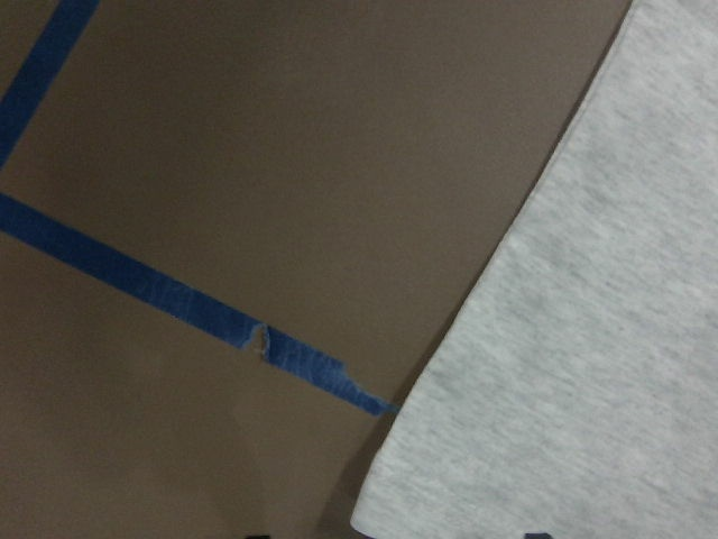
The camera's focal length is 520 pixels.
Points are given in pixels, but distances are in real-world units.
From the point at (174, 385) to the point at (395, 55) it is 0.124m.
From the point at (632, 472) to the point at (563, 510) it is 0.026m.
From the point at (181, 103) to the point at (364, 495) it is 0.133m.
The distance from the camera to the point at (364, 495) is 0.160m.
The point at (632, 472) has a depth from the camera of 0.169m.
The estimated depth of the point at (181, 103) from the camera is 0.161m.
